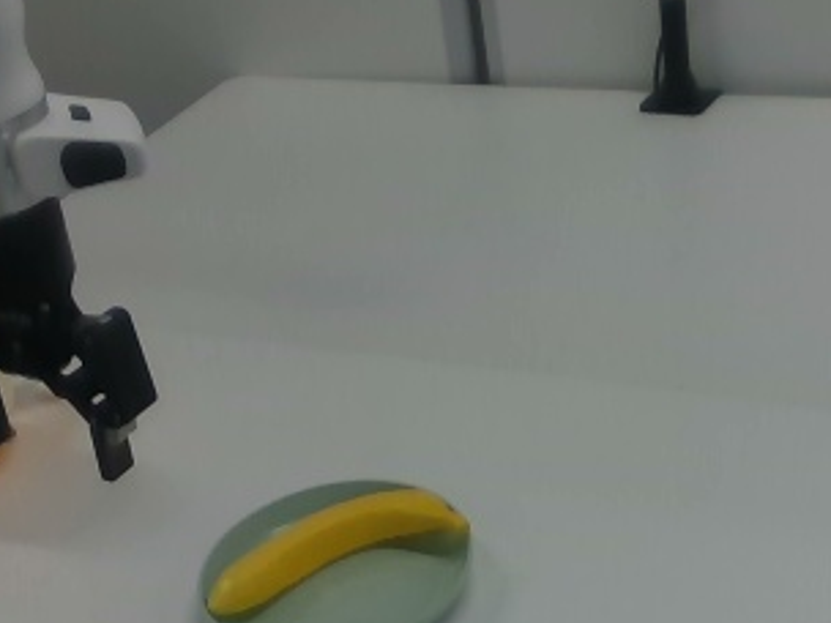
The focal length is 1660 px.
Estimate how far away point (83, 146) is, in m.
0.843
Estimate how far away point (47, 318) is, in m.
0.885
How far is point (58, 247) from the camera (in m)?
0.880
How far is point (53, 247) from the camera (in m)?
0.875
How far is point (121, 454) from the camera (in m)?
0.927
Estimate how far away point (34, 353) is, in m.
0.896
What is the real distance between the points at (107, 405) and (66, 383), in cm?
2.6
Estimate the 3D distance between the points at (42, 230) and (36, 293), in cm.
3.4
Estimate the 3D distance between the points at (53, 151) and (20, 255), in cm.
5.9
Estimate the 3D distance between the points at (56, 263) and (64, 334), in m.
0.038
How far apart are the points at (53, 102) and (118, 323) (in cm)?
12.0
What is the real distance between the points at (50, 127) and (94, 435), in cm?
17.5
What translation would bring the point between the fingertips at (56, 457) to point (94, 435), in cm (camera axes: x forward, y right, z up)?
-4.6, 3.2, 1.2
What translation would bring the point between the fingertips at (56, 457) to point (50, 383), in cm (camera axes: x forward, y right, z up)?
-6.1, 1.1, 4.1
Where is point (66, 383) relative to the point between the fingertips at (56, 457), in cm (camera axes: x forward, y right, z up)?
-6.3, 2.1, 4.1
